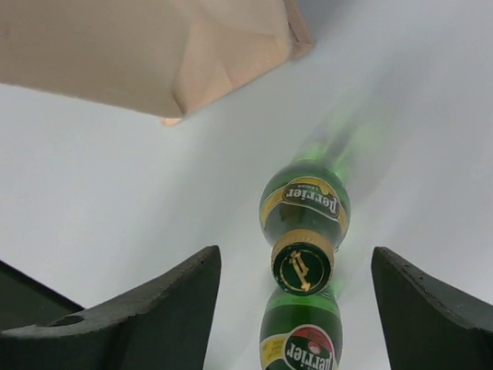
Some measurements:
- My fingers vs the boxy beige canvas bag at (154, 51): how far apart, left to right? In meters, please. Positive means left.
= 0.093
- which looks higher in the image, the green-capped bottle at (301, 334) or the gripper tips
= The gripper tips
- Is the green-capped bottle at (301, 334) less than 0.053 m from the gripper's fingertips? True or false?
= False
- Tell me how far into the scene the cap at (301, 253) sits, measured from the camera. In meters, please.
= 0.154
